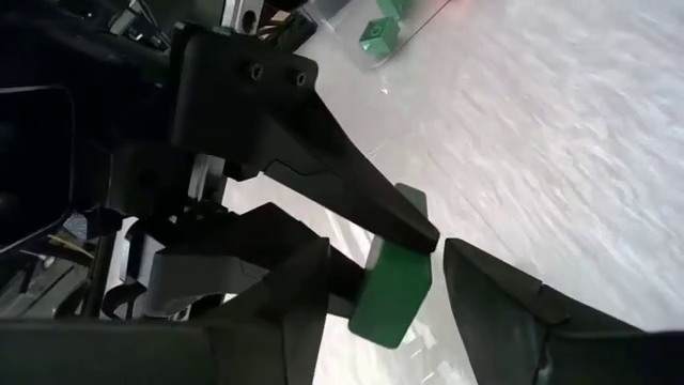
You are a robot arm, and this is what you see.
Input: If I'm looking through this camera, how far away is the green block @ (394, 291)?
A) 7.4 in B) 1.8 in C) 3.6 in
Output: C) 3.6 in
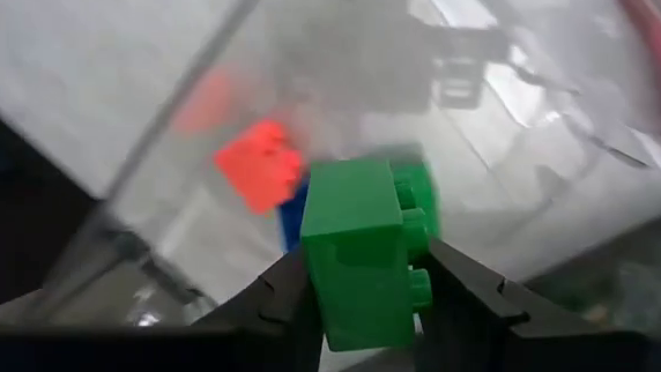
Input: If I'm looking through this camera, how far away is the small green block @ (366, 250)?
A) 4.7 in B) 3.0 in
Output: B) 3.0 in
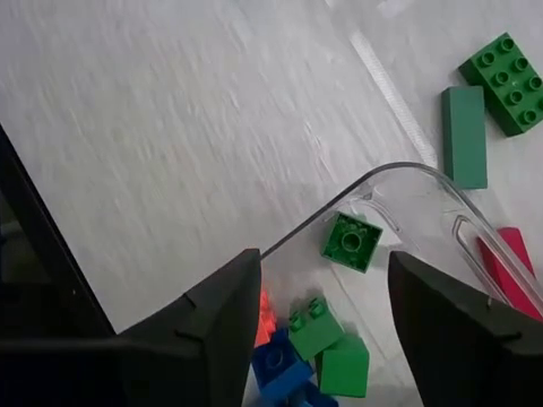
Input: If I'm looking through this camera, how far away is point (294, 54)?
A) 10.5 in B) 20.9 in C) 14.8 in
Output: A) 10.5 in
